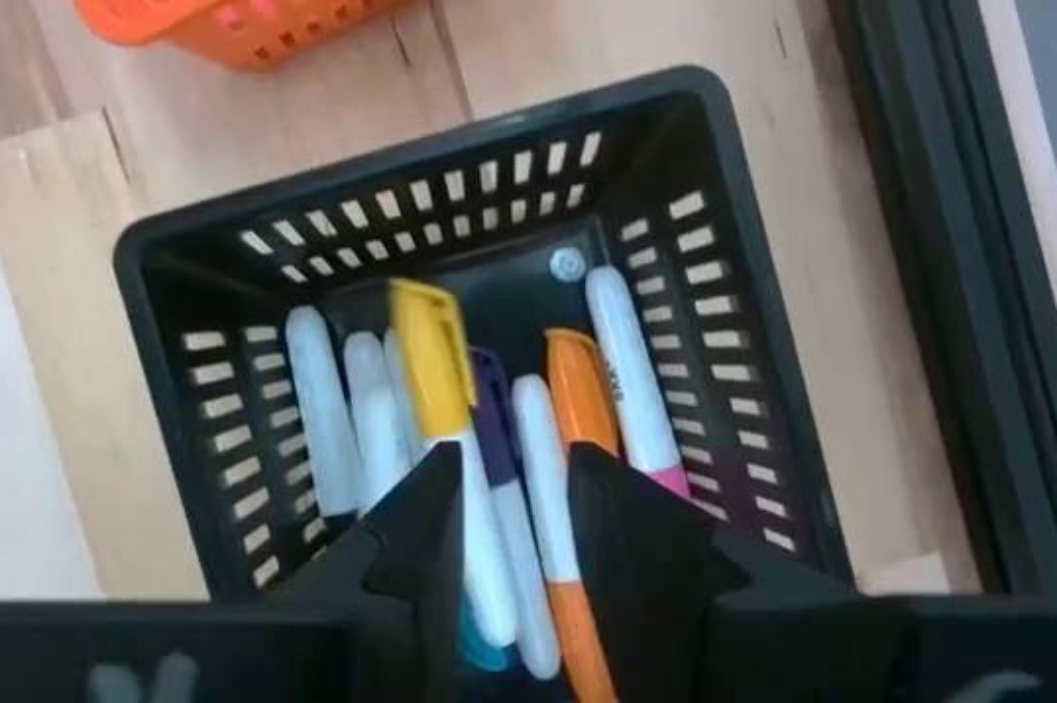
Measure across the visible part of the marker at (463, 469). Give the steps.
Actual span: about 8.5 cm
Edge pixels: (418, 283), (505, 644)
Apparent span = sqrt((505 - 418)^2 + (644 - 283)^2) = 371 px
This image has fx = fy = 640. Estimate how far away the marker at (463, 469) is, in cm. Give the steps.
Depth = focal length * actual span / apparent span = 640 * 8.5 / 371 = 14.7 cm
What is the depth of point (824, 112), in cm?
16.2
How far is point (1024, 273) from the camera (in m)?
0.146
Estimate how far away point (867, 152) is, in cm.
16.1
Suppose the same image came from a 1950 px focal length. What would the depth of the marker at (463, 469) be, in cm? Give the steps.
Depth = focal length * actual span / apparent span = 1950 * 8.5 / 371 = 44.7 cm
